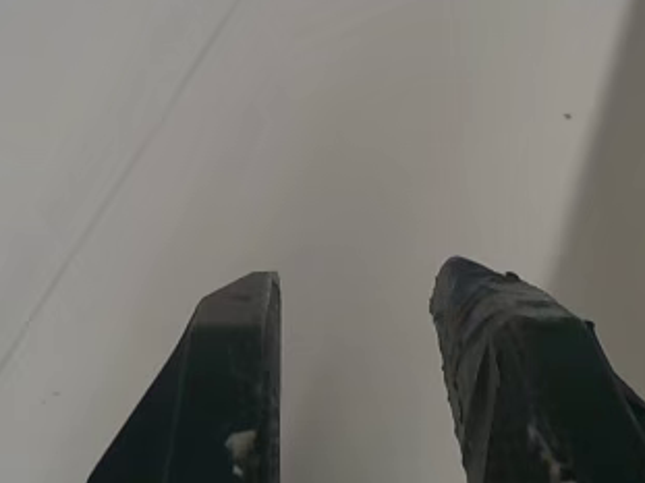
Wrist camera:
(1) Next: point x=608, y=376 or point x=600, y=110, which is closer to the camera?
Solution: Going with point x=608, y=376.
(2) Next: point x=461, y=3 or point x=631, y=471, which is closer to the camera?
Solution: Going with point x=631, y=471.
(3) Next: point x=614, y=386 or point x=272, y=179, which is closer to the camera?
Solution: Going with point x=614, y=386.
(4) Let me check the distance from point x=592, y=361 to point x=631, y=471.
Solution: My estimate is 1.1 centimeters.
(5) Range to point x=592, y=361?
Solution: Looks like 7.2 centimeters.
(6) How far from point x=608, y=376 is point x=461, y=3?
Solution: About 18.7 centimeters.
